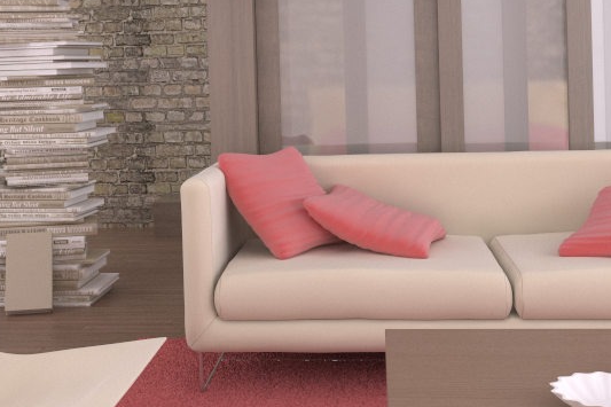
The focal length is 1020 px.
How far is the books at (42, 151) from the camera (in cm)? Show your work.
Edge pixels: (5, 152), (89, 151)
True size ≈ 42.8 cm
Size in the image = sqrt((89 - 5)^2 + (152 - 151)^2) = 84 px
Depth = focal length * true size / size in the image = 1020 * 42.8 / 84 = 519.7 cm
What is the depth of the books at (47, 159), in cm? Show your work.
Edge pixels: (5, 161), (89, 159)
True size ≈ 43.1 cm
Size in the image = sqrt((89 - 5)^2 + (161 - 159)^2) = 84 px
Depth = focal length * true size / size in the image = 1020 * 43.1 / 84 = 523.4 cm
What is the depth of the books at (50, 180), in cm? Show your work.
Edge pixels: (5, 182), (94, 179)
True size ≈ 45.5 cm
Size in the image = sqrt((94 - 5)^2 + (182 - 179)^2) = 89 px
Depth = focal length * true size / size in the image = 1020 * 45.5 / 89 = 521.5 cm
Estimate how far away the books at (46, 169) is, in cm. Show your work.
Edge pixels: (5, 170), (88, 170)
True size ≈ 43.2 cm
Size in the image = 88 - 5 = 83 px
Depth = focal length * true size / size in the image = 1020 * 43.2 / 83 = 530.9 cm
